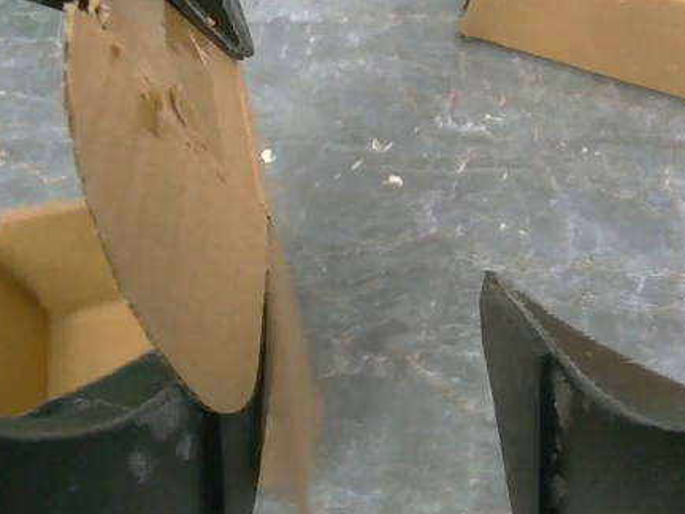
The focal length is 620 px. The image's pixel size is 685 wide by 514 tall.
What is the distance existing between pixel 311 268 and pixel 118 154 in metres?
0.23

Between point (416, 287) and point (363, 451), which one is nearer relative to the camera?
point (363, 451)

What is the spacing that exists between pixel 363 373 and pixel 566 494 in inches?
8.32

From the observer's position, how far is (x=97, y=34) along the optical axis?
0.284ft

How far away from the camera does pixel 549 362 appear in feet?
0.30

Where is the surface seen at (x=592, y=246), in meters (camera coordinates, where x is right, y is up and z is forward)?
(0.136, 0.005, 0.328)

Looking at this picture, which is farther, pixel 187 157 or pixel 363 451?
pixel 363 451

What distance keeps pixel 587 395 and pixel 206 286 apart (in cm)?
6.1

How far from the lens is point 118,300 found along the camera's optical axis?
0.30 metres

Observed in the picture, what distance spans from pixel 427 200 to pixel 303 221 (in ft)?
0.22

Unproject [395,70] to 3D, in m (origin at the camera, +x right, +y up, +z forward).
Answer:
(0.033, 0.116, 0.378)

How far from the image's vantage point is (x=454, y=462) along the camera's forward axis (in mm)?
279

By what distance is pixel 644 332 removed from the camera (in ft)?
1.01

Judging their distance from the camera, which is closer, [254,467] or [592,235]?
[254,467]

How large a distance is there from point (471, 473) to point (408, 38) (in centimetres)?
26.2

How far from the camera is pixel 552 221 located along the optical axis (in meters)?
0.34

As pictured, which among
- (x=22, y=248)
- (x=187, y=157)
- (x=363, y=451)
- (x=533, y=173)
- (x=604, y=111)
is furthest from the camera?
(x=604, y=111)

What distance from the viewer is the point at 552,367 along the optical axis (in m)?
0.09

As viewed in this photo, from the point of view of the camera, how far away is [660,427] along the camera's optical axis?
59 mm

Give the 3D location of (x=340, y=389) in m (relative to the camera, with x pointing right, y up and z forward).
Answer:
(-0.001, -0.061, 0.291)

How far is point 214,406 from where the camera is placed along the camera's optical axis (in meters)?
0.10

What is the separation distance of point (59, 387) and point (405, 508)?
0.16m

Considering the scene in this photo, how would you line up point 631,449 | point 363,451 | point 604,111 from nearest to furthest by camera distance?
point 631,449
point 363,451
point 604,111
